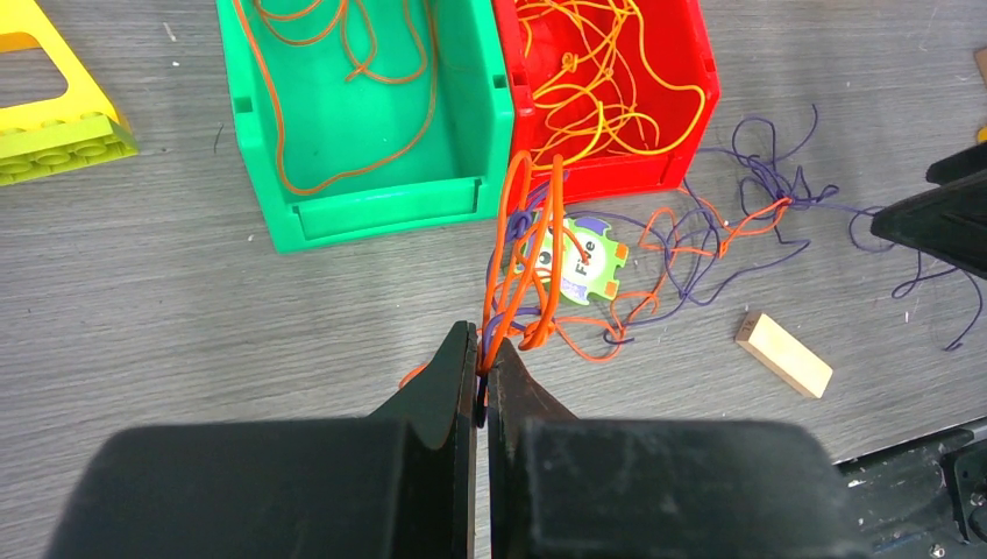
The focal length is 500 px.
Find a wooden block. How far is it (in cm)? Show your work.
Location: (762, 338)
Edge pixels: (773, 370), (797, 339)
Size in pixels = √((797 − 773)² + (370 − 339)²) = 39 px
True size ≈ 2.9 cm
Distance = focal length × true size / size in pixels = 500 × 2.9 / 39 = 37.2 cm
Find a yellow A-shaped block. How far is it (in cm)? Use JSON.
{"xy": [63, 133], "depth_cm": 22.7}
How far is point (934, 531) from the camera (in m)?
0.392
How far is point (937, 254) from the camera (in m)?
0.273
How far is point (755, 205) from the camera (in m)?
0.371
